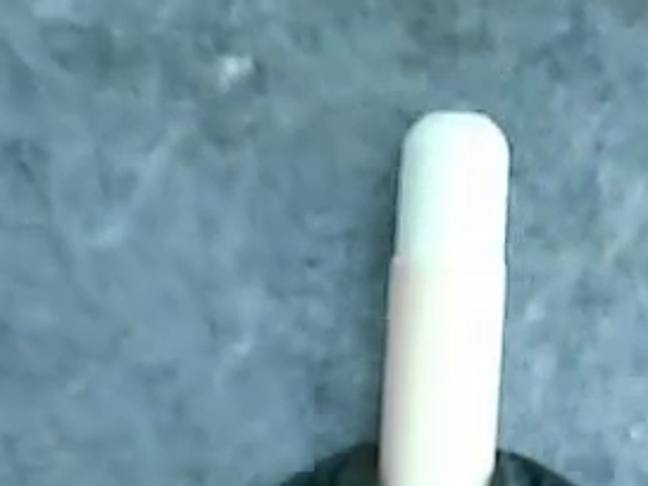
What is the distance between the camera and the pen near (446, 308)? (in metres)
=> Somewhere near 0.109 m.
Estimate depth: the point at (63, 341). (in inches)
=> About 4.7 in.
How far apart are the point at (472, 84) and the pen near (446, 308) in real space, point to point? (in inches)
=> 0.9 in or so.
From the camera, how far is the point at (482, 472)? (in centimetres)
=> About 11.1 cm from the camera.
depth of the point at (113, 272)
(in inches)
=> I'd estimate 4.6 in.
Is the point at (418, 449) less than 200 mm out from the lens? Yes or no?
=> Yes
